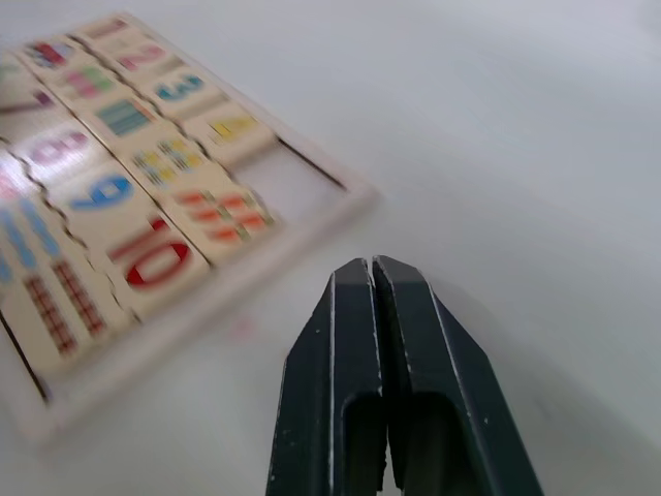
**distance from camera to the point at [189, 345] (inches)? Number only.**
4.7

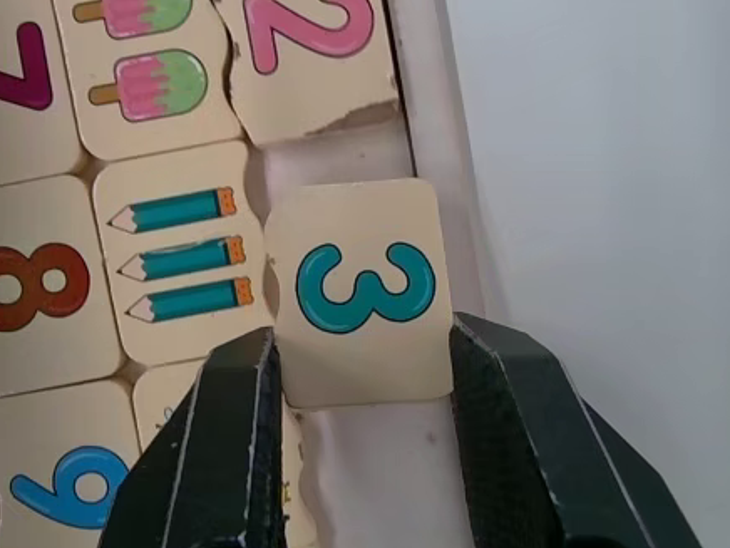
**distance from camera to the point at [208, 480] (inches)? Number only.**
2.5

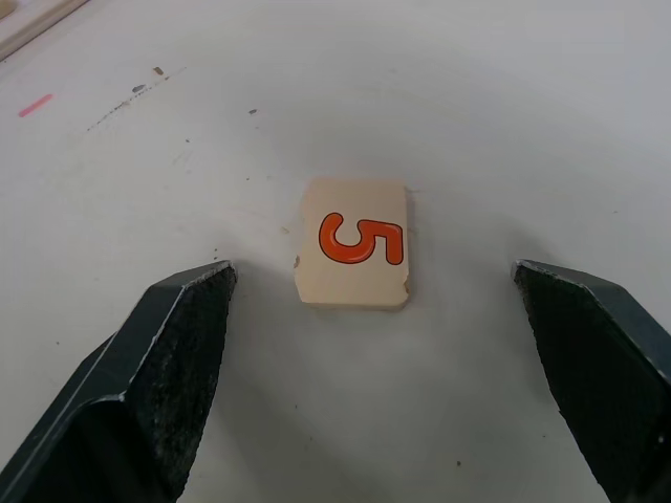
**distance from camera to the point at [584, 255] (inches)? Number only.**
4.1

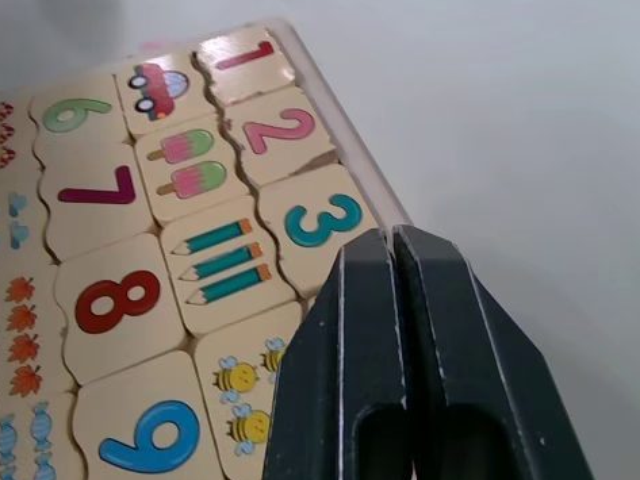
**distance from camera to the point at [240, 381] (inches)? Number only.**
4.9

